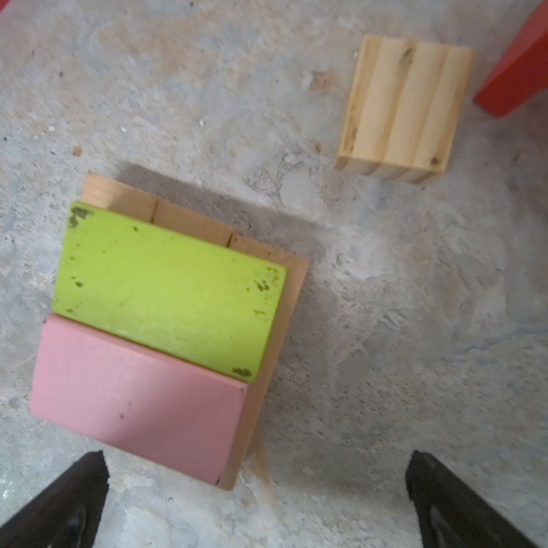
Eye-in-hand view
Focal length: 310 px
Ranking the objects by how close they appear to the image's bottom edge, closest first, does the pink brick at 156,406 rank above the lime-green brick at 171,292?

yes

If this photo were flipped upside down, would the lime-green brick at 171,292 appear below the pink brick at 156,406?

yes

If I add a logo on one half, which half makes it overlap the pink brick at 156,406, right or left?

left

